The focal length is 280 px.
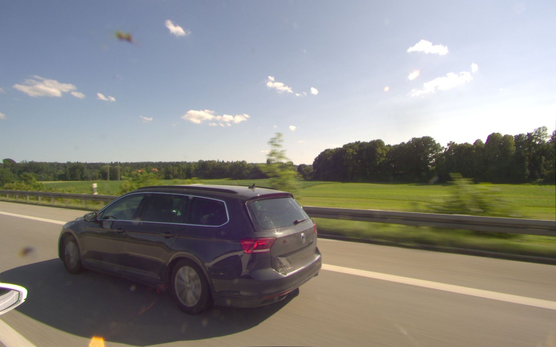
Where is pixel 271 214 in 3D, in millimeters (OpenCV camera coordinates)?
(-68, 337, 2814)

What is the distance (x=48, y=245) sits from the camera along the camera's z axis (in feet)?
21.8

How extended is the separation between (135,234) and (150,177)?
58.1ft

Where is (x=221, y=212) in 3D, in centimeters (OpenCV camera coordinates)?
(-64, 36, 316)

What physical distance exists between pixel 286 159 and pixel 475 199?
321 inches

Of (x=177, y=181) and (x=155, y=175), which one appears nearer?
(x=177, y=181)

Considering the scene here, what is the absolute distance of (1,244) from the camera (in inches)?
266

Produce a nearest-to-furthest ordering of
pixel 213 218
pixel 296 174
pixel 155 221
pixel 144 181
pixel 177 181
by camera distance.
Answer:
pixel 213 218 → pixel 155 221 → pixel 296 174 → pixel 177 181 → pixel 144 181

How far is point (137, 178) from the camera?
19031 millimetres

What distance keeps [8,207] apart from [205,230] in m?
18.0

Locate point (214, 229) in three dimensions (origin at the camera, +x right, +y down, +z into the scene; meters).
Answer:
(-0.70, 0.54, 3.13)

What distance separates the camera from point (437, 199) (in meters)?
9.82

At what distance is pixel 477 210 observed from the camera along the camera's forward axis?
364 inches

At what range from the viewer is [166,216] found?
3.61m

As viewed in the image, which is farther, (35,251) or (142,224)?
(35,251)

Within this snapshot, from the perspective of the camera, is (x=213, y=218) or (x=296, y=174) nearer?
(x=213, y=218)

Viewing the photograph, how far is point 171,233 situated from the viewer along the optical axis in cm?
340

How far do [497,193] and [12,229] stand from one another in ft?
50.4

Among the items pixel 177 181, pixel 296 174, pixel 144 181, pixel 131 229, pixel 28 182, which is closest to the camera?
pixel 131 229

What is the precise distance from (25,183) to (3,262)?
113 feet

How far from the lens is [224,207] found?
310cm

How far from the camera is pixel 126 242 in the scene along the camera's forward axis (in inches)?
147

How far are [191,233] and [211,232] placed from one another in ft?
0.98
